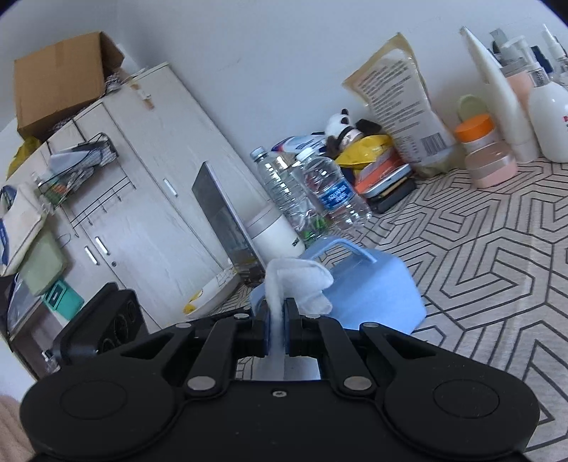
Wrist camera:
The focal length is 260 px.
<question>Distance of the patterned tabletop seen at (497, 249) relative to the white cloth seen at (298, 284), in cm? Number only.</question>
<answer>17.9</answer>
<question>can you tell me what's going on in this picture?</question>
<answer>a tilted view from a black gripper shows it at a white cloth by a light blue object on a cluttered table, with a white cabinet behind.</answer>
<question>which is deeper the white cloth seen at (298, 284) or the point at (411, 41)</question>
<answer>point at (411, 41)</answer>
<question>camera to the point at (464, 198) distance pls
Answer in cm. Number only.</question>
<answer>26.7</answer>
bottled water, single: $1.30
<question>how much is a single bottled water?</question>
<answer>$1.30</answer>
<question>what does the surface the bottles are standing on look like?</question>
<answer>a tabletop with a black and white geometric line pattern</answer>
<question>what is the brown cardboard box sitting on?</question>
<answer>on top of the white cabinet</answer>
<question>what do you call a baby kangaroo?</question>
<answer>a joey</answer>
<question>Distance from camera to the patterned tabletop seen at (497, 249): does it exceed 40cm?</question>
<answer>no</answer>
